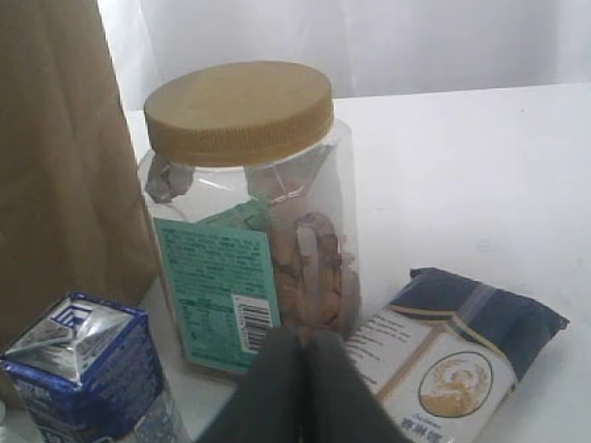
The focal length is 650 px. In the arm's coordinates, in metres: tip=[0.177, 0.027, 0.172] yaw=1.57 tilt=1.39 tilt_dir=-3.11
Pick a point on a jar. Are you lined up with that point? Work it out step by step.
Jar: pixel (247, 208)
Where the gripper would land if it went straight down: below the image
Gap right in the image ~ -0.039 m
Gap up in the image ~ 0.188 m
Image right, in the arm's axes = (cos(yaw), sin(yaw)) = (cos(1.57), sin(1.57)) = (0.001, 1.000)
Image up, in the arm's axes = (-sin(yaw), cos(yaw)) = (-1.000, 0.001)
Move = gap right * image right + gap up * image up = -0.039 * (0.001, 1.000) + 0.188 * (-1.000, 0.001) = (-0.188, -0.039) m
Goal = tip + move = (0.177, 0.027) + (-0.188, -0.039) = (-0.011, -0.012) m
Distance to move = sqrt((-0.188)**2 + (-0.039)**2) = 0.192 m
Lined up (within 0.02 m)? 0.192 >= 0.02, so no
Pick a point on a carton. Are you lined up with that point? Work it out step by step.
Carton: pixel (87, 392)
Where the gripper would land if it went straight down: below the image
Gap right in the image ~ -0.099 m
Gap up in the image ~ 0.095 m
Image right, in the arm's axes = (cos(yaw), sin(yaw)) = (cos(1.57), sin(1.57)) = (0.001, 1.000)
Image up, in the arm's axes = (-sin(yaw), cos(yaw)) = (-1.000, 0.001)
Move = gap right * image right + gap up * image up = -0.099 * (0.001, 1.000) + 0.095 * (-1.000, 0.001) = (-0.095, -0.099) m
Goal = tip + move = (0.177, 0.027) + (-0.095, -0.099) = (0.082, -0.072) m
Distance to move = sqrt((-0.095)**2 + (-0.099)**2) = 0.137 m
Lined up (within 0.02 m)? 0.137 >= 0.02, so no
